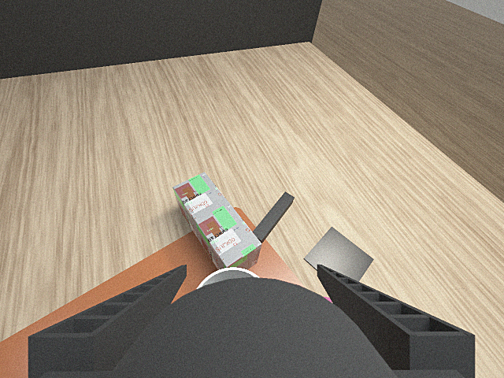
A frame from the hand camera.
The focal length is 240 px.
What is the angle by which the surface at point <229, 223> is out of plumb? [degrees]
Around 90°.
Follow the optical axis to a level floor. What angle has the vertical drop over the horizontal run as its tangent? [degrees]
Around 53°.
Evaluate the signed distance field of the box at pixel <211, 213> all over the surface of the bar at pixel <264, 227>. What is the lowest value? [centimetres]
Around 1.5 centimeters.
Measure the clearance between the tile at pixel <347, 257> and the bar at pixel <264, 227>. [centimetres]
Around 6.9 centimeters.
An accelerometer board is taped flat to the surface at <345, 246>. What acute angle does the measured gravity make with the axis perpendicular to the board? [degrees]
Around 0°.
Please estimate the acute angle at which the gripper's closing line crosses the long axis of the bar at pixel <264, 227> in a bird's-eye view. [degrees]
Around 54°.
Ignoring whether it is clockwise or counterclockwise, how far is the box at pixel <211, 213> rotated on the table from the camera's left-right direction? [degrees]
Around 53°.
